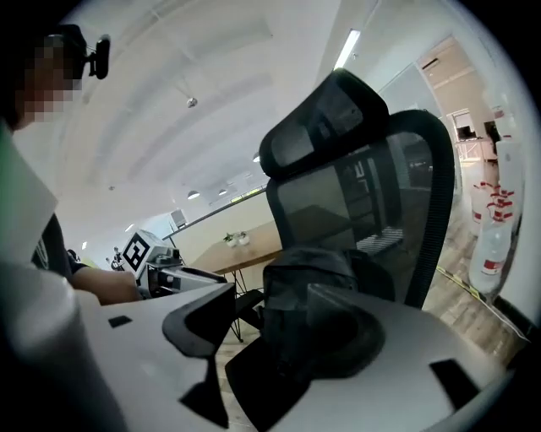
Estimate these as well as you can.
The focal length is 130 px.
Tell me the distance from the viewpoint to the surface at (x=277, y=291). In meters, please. roughly 0.271 meters
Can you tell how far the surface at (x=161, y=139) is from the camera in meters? roughly 2.498 meters
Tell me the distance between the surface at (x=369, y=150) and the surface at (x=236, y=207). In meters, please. roughly 1.057 meters
